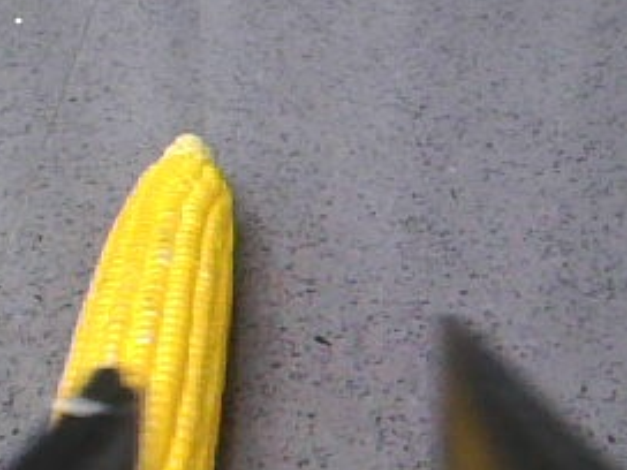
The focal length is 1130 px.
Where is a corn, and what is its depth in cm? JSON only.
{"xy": [157, 307], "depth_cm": 34.3}
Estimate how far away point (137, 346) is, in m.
0.328
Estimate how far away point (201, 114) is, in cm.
51.3
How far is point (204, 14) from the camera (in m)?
0.588
